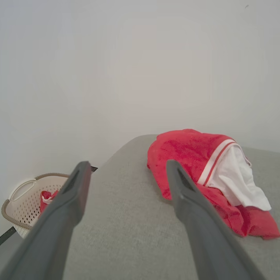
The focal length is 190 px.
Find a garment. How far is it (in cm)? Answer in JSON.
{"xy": [194, 156], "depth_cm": 33.2}
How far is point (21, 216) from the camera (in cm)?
70.6
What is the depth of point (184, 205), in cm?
8.0
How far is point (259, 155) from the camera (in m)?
0.44
